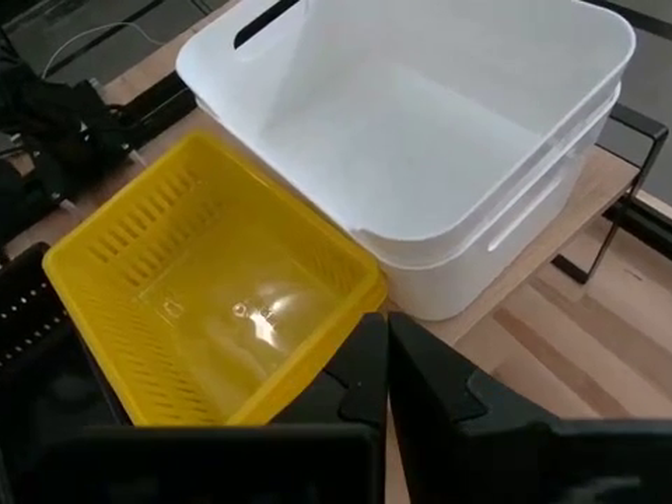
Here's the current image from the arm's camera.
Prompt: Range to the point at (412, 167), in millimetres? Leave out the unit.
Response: 274

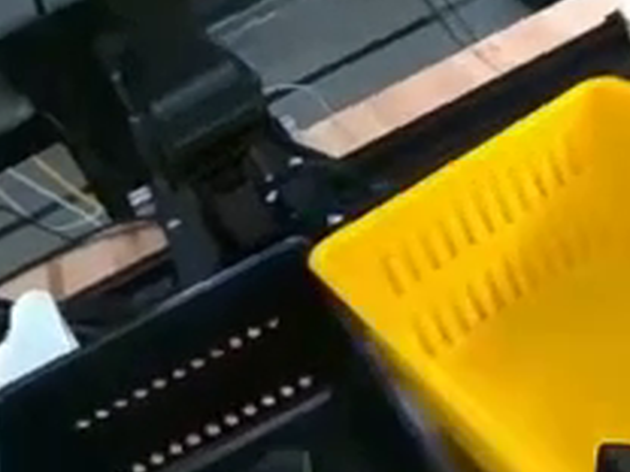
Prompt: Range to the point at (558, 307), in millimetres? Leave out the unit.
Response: 313

